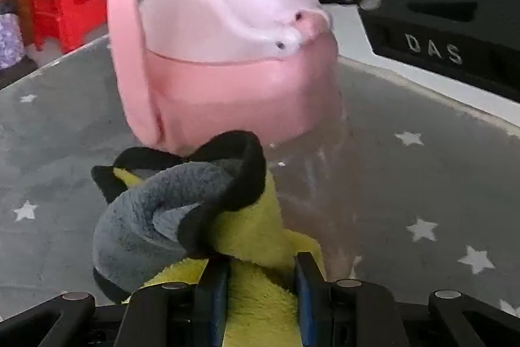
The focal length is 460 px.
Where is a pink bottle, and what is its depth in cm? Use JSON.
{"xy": [227, 42], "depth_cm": 15.8}
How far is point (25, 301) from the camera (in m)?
0.278
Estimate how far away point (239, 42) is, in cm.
15.8
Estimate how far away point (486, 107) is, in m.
0.438
